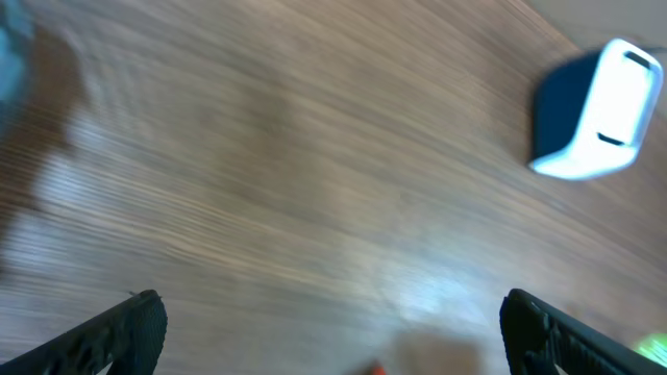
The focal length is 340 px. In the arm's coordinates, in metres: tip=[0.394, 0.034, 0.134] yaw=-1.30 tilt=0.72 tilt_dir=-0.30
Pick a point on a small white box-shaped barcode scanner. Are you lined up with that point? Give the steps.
Small white box-shaped barcode scanner: at (596, 97)
Where the gripper would land if lowered straight down: (238, 263)
Gap right in the picture ≈ 0.307 m
Gap up in the picture ≈ 0.149 m
Picture right, in the arm's axes = (cos(yaw), sin(yaw)) = (cos(-1.30), sin(-1.30)) = (0.267, -0.964)
Picture up, in the arm's axes = (-sin(yaw), cos(yaw)) = (0.964, 0.267)
Move = gap right × picture right + gap up × picture up = 0.307 × (0.267, -0.964) + 0.149 × (0.964, 0.267) = (0.226, -0.256) m
Target = tip + move = (0.394, 0.034) + (0.226, -0.256) = (0.620, -0.222) m
Length of the move = √(0.226² + (-0.256)²) = 0.341 m
Lined up (within 0.02 m)? 0.341 ≥ 0.02, so no
